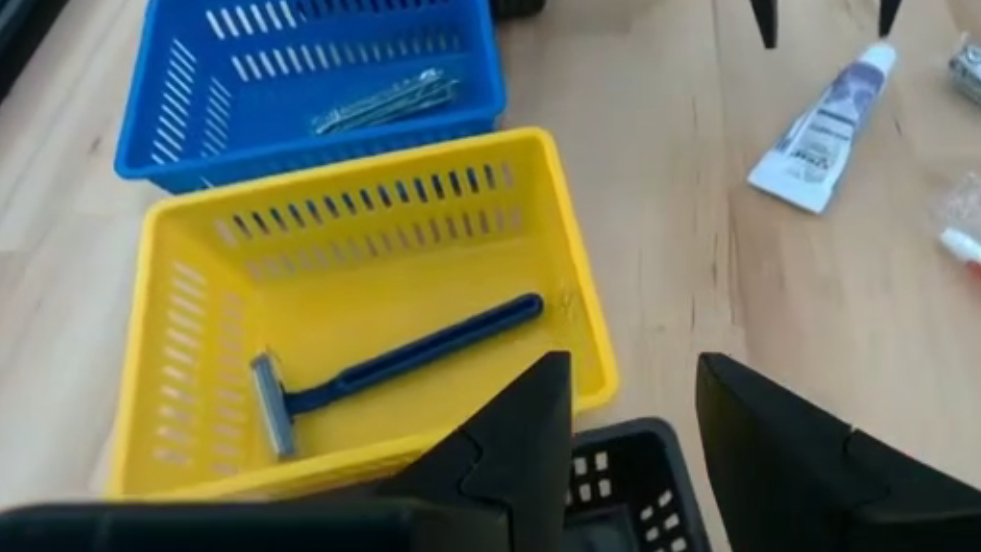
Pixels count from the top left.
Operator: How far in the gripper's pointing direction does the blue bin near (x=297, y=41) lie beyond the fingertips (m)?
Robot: 0.243
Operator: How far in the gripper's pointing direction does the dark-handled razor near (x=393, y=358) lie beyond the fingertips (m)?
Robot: 0.123
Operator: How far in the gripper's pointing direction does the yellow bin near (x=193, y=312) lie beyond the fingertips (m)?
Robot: 0.114
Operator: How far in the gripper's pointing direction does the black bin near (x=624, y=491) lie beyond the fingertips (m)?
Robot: 0.080
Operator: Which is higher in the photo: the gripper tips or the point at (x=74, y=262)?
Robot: the point at (x=74, y=262)
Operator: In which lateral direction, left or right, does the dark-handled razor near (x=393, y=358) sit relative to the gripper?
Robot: left
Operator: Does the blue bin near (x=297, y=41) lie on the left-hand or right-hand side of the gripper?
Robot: left
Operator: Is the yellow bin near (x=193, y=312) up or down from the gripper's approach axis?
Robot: down
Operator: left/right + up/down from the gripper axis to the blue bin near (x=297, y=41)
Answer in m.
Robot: left: 0.156, up: 0.061
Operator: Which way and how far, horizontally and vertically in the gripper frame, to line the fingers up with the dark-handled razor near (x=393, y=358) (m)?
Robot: left: 0.084, down: 0.058
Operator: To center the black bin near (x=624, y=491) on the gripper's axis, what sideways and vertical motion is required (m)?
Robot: right: 0.005, down: 0.087
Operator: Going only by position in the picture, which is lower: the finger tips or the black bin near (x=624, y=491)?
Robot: the black bin near (x=624, y=491)
